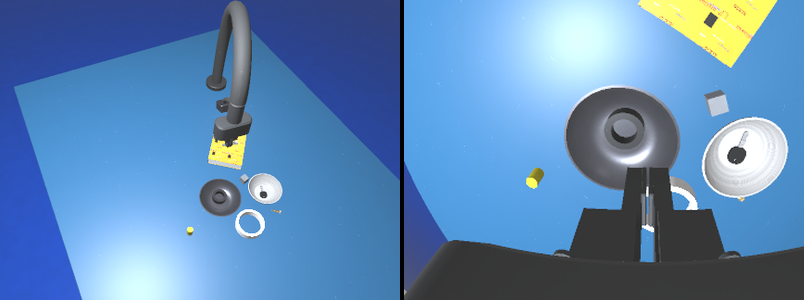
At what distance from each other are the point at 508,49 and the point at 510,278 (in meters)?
0.330

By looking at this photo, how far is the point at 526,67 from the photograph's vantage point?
0.317 m

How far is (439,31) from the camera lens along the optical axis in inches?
12.39

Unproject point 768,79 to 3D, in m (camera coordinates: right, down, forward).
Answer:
(0.203, -0.085, 0.266)

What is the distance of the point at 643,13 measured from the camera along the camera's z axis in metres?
0.261

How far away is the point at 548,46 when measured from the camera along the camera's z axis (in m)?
0.299

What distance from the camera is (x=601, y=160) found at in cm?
35.0

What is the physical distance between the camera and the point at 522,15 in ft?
0.936

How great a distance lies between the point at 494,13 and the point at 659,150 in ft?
0.937

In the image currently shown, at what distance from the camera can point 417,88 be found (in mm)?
369

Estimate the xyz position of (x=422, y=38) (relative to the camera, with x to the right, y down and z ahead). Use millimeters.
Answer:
(-307, -166, 325)

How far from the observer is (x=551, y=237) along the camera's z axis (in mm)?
462

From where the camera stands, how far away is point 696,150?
1.080ft

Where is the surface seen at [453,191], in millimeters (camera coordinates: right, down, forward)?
(-308, 91, 464)

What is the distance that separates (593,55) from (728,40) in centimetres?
15.7
